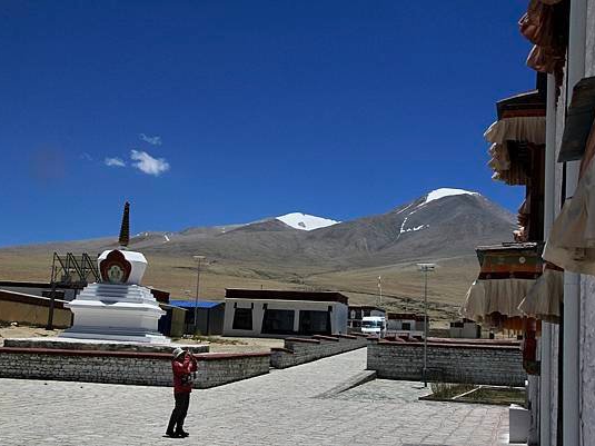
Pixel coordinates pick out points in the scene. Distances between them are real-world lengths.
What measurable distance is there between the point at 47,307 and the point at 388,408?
28549 millimetres

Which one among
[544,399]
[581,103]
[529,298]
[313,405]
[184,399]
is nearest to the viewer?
[581,103]

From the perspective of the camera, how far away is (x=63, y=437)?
12.6 meters

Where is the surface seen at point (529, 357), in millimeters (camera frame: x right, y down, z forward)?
(4012, 2323, 13379)

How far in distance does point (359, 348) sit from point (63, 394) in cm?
2568

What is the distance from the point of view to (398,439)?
46.7ft

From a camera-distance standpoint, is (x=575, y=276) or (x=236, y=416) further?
(x=236, y=416)

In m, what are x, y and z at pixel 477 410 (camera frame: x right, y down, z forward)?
(4.68, 4.89, 20.17)

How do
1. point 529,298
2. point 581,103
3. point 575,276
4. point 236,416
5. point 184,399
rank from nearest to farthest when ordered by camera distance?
point 581,103 < point 575,276 < point 529,298 < point 184,399 < point 236,416

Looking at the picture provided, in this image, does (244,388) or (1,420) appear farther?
(244,388)

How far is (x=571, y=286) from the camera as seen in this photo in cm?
515

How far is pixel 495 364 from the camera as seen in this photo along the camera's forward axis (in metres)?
28.1

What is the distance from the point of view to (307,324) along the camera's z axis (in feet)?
158

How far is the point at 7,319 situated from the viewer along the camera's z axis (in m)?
41.8

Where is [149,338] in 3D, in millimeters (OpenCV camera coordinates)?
(-4847, 3791, 25591)

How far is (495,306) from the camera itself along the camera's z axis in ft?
31.2

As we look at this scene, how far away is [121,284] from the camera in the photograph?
27.4 m

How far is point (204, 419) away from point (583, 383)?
11776 mm

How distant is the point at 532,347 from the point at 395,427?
4.01 meters

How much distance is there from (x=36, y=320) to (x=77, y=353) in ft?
73.5

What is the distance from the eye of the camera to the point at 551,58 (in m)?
7.82

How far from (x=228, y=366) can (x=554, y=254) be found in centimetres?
2070

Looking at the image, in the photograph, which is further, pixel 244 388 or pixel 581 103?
pixel 244 388
